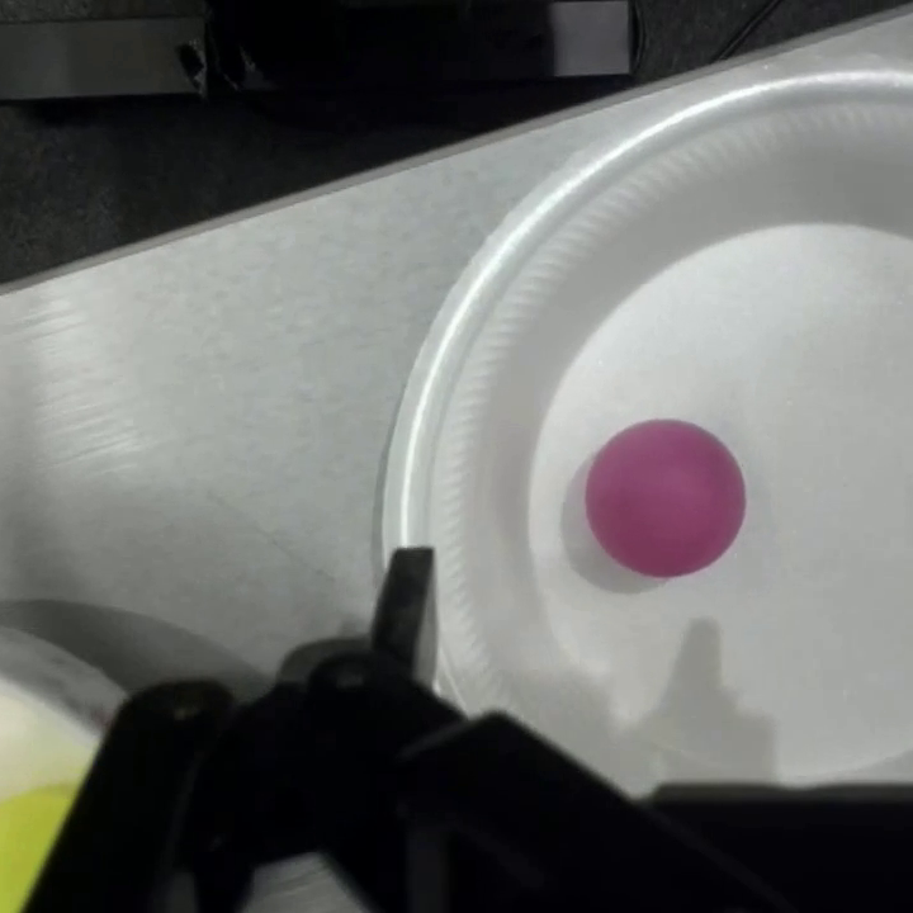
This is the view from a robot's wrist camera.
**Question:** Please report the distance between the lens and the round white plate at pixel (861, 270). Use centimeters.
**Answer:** 24.5 cm

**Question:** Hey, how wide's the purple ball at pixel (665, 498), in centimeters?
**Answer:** 4.0 cm

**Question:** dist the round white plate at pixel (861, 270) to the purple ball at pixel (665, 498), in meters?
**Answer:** 0.082 m

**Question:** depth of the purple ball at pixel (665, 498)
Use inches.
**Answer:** 9.1 in

